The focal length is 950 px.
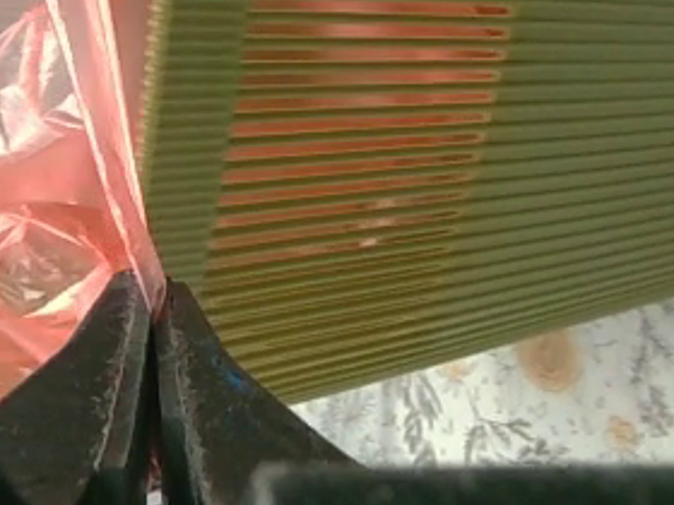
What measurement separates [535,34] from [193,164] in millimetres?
104

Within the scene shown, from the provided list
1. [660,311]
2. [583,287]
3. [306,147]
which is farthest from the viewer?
[660,311]

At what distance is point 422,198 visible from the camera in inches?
9.30

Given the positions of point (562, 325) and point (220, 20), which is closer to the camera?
point (220, 20)

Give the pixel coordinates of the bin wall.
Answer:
(545, 8)

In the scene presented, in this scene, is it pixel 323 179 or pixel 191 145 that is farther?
pixel 323 179

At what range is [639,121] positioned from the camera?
288 mm

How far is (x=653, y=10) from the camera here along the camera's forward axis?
0.892 feet

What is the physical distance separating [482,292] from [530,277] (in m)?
0.02

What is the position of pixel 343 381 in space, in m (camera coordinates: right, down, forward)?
(0.001, 0.033, 0.248)

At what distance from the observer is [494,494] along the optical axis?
3.6cm

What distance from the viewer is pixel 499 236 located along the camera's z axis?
0.27 m

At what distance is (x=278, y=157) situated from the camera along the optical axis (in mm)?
198

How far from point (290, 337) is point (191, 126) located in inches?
2.53

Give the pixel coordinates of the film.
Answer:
(3, 80)

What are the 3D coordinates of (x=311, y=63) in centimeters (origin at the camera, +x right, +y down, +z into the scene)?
(-0.5, -3.9, 19.6)

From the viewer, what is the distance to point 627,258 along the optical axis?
0.32 meters

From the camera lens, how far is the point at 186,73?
0.17 meters

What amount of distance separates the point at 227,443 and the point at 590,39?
0.20m
